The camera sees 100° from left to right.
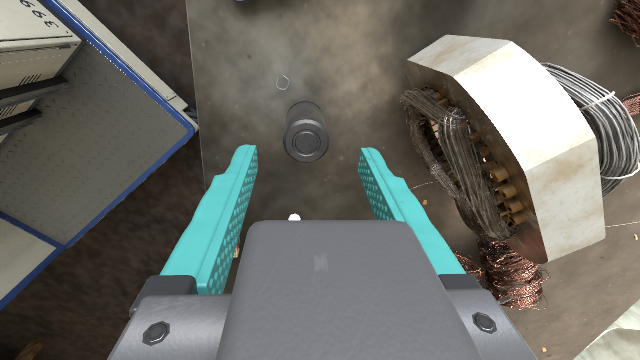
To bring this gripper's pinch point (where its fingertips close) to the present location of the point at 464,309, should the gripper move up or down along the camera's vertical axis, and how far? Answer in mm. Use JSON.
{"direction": "down", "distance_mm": 42}

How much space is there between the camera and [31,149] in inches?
33.36

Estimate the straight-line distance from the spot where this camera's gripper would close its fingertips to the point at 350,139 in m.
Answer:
0.10

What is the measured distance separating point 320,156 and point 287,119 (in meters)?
0.04

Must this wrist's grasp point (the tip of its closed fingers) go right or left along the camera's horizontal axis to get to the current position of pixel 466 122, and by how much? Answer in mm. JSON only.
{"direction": "right", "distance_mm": 86}

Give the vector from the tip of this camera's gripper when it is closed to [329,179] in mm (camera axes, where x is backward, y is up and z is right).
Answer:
(-116, -13, 17)

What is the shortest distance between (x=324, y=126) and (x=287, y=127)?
0.090 ft

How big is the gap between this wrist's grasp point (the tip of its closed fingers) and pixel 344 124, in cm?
10.0

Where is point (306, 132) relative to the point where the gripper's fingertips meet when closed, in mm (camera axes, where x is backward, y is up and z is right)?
(-30, 22, -3)

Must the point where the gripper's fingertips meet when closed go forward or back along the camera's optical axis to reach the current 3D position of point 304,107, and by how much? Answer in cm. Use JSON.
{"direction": "forward", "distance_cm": 5.4}

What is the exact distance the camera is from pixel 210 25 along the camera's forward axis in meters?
0.21

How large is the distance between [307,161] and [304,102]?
0.06 m

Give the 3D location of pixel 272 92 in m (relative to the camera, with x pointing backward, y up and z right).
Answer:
(-0.236, 0.076, -0.041)

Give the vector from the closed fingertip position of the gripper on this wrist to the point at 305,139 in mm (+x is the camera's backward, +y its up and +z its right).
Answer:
(-32, 17, -4)

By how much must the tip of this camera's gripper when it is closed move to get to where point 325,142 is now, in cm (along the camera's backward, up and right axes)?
(-3.5, 1.5, 1.1)

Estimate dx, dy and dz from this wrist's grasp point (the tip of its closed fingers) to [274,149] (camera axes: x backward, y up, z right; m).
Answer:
(-0.095, 0.016, -0.037)

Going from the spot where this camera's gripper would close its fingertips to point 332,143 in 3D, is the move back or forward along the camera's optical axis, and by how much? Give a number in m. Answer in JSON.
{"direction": "forward", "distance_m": 0.096}

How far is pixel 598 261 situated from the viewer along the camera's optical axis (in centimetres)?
37.9

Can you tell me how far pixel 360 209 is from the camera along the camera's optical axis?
1.006 ft

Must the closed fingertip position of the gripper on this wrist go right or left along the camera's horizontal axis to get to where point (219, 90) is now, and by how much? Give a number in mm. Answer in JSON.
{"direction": "left", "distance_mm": 79}
